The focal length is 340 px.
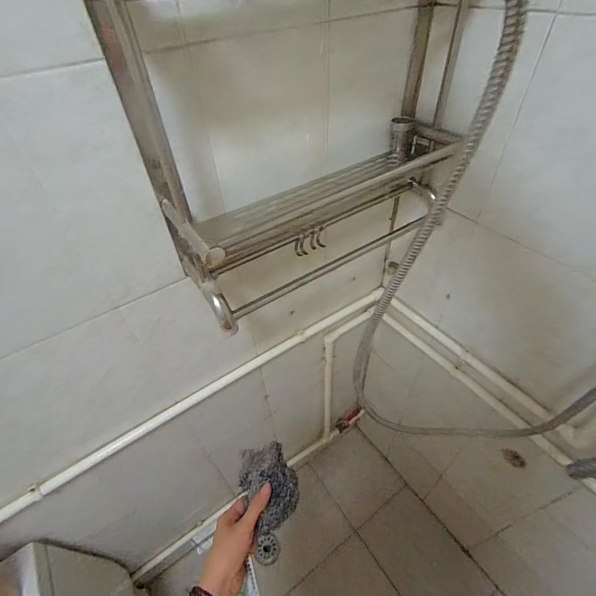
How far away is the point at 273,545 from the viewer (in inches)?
49.28

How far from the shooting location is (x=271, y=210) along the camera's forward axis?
511 mm

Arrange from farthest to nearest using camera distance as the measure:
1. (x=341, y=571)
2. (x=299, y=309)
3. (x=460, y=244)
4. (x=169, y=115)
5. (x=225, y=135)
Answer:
(x=341, y=571), (x=299, y=309), (x=460, y=244), (x=225, y=135), (x=169, y=115)

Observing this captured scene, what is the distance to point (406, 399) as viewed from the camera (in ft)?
3.48

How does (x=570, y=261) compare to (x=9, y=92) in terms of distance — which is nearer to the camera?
(x=9, y=92)

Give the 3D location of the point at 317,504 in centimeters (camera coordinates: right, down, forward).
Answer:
(7.9, 83.0, 136.1)

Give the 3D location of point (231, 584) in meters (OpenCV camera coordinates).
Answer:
(-0.081, 0.351, 0.416)

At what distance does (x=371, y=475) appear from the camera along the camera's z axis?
1.38 m

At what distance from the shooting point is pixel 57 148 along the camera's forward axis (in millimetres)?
369

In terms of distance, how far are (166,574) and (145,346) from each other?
39.40 inches

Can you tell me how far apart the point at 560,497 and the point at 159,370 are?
872mm

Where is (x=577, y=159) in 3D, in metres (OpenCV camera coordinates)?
(0.378, -0.188, 0.459)

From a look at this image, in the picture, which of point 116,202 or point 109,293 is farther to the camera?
point 109,293

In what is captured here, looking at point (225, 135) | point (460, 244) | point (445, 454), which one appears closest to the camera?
point (225, 135)

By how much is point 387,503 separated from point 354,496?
12.5cm

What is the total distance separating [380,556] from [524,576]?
47.1cm

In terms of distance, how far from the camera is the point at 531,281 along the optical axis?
0.59 meters

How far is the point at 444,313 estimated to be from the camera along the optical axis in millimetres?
784

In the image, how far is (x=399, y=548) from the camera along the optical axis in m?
1.26

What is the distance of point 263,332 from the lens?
0.75 metres

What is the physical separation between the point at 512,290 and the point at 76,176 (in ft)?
2.33

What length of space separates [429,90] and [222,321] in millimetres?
519

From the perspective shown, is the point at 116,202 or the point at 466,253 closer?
the point at 116,202
